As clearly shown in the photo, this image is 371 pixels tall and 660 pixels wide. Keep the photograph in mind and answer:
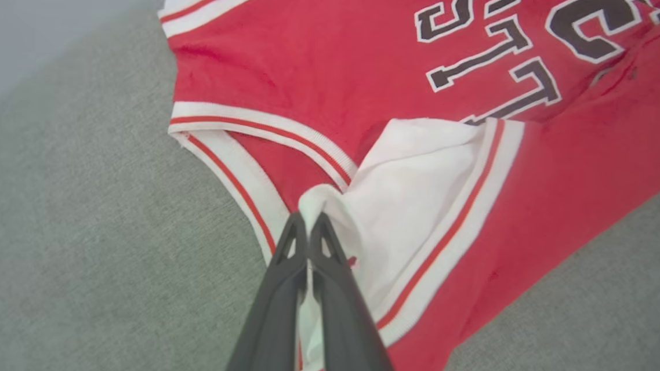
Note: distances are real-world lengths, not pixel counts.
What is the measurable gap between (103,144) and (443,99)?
0.690ft

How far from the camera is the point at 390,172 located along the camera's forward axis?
0.136 metres

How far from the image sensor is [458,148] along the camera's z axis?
14.2 centimetres

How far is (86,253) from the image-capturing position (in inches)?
6.16

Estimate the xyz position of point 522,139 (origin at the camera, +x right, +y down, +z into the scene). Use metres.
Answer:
(0.094, -0.022, 0.140)

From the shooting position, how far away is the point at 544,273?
5.48 inches

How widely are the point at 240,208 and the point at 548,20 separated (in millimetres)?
205

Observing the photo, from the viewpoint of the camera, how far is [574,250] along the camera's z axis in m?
0.139

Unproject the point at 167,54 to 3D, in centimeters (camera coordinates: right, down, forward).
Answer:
(-11.0, -8.9, 17.9)

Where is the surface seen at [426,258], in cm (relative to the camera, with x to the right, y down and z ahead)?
(4.4, 3.4, 13.4)

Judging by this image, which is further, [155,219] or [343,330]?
[155,219]

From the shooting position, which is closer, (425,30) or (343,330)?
(343,330)

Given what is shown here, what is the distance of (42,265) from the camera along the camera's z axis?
15.8 cm

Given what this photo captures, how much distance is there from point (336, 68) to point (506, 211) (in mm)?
115

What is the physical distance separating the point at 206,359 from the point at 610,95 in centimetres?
24.8

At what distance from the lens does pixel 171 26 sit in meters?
0.170

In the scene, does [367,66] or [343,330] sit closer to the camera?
[343,330]

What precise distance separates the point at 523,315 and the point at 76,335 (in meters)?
0.243

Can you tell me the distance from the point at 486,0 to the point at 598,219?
0.435ft

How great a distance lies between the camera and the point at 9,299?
6.19 inches

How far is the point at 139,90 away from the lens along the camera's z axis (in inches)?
6.95
